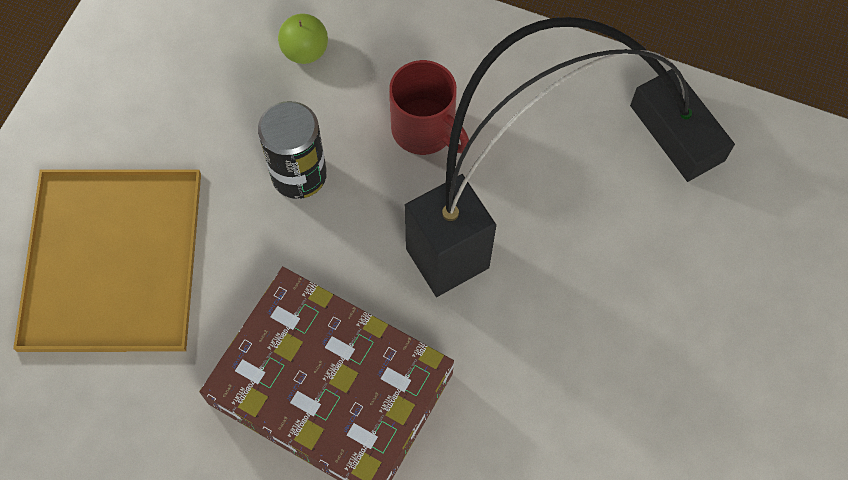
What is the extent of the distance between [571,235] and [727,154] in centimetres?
20.9

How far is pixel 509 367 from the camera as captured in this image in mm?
1198

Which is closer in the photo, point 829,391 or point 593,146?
point 829,391

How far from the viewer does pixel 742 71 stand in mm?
2205

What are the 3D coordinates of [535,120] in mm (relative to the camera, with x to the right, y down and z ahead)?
(135, -145, 1317)

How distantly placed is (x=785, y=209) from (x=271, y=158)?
600 millimetres

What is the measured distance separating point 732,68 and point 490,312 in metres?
1.209

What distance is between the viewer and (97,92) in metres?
1.329

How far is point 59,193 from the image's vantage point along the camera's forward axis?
127.3cm

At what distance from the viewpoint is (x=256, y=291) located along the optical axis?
123.1cm

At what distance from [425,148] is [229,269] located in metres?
0.269

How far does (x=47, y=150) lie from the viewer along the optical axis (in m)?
1.298

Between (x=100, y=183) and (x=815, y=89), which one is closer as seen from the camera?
(x=100, y=183)

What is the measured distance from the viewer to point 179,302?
1222 millimetres

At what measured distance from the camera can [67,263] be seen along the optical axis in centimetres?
124.0

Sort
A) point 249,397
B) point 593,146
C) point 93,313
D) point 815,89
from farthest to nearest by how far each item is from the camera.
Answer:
1. point 815,89
2. point 593,146
3. point 93,313
4. point 249,397

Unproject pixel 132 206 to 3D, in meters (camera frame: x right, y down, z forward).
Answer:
(-0.341, -0.039, 1.267)
